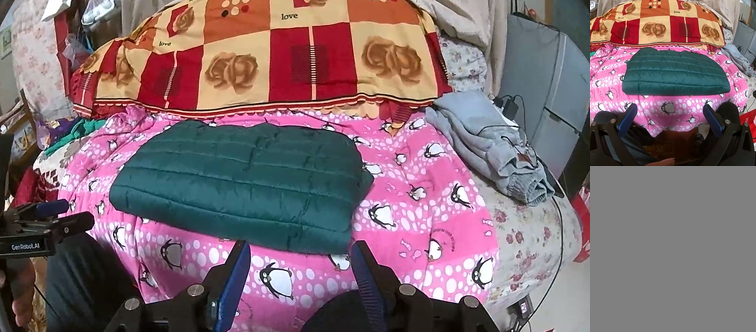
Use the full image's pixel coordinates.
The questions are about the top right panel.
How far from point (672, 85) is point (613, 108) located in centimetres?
27.7

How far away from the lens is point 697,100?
1.078 ft

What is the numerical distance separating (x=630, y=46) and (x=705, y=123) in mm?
776

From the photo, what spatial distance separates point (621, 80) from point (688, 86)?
11.62 inches

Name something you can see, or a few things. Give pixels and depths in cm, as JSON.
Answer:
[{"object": "pink penguin-print blanket", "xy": [668, 106], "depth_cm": 30.4}, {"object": "folded green quilted jacket", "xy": [675, 74], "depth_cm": 26.5}, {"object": "red-and-orange rose-patterned quilt", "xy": [657, 25], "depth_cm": 52.7}]

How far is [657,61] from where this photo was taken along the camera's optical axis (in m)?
0.29

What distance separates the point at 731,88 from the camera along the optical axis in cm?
39.3

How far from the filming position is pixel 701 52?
0.65 m

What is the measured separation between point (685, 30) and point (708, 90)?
56.7 cm

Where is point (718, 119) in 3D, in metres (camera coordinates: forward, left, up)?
(0.072, -0.053, -0.042)

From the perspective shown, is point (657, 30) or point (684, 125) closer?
point (684, 125)

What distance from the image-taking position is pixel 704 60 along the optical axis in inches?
14.29

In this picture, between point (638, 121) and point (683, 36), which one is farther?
point (683, 36)

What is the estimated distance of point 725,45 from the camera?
0.58m

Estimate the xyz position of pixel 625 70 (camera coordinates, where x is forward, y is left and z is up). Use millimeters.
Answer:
(351, 246, 67)

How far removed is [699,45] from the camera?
25.04 inches

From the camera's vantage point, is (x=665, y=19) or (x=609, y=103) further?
(x=665, y=19)

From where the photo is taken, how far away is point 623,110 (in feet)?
0.88
